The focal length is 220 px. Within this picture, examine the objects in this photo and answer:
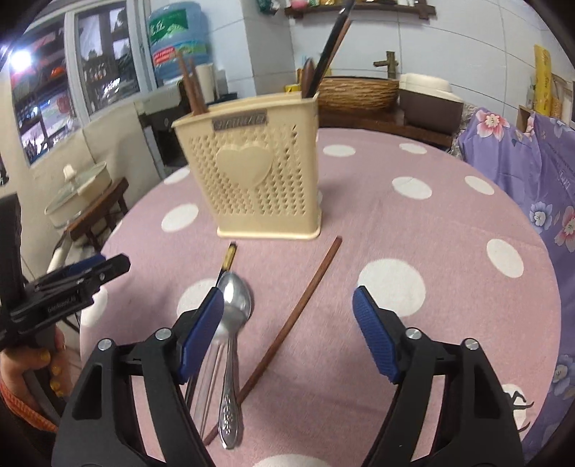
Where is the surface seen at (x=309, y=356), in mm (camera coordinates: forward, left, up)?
(157, -17, -100)

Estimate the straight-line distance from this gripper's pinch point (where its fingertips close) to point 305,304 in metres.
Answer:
0.072

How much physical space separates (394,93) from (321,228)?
29.19 inches

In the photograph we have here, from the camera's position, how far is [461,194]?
0.288 m

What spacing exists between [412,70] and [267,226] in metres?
1.118

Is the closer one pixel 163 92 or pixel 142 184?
pixel 163 92

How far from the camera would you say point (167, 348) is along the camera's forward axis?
0.211 feet

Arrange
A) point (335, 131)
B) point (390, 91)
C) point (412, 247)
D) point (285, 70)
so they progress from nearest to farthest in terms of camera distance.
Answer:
point (412, 247)
point (335, 131)
point (390, 91)
point (285, 70)

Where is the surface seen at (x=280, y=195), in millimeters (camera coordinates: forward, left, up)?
(224, 8, 37)

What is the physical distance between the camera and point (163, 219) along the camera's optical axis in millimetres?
335

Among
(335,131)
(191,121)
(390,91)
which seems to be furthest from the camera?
(390,91)

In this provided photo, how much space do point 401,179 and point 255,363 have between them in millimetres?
346

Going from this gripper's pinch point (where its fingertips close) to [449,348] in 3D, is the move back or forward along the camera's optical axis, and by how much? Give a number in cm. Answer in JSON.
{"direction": "back", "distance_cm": 6.6}

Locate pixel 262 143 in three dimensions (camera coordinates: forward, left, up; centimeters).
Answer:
(18.5, 2.3, 7.9)

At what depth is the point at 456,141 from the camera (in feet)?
1.720

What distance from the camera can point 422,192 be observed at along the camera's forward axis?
1.000 ft

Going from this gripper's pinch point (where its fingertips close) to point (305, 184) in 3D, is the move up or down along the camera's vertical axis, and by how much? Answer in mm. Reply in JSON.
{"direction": "up", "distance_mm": 82}

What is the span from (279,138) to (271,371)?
19.3cm

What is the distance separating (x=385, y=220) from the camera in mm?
266

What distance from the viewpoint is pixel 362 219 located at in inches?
10.71

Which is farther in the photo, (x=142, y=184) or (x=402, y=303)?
(x=142, y=184)

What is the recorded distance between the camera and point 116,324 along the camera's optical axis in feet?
0.609

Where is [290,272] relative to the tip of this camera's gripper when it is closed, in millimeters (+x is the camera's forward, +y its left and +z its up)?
(96, -1, -5)

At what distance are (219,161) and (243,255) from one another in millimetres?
110

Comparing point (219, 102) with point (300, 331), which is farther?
point (219, 102)

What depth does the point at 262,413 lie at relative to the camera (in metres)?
0.123

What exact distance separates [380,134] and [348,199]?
347mm
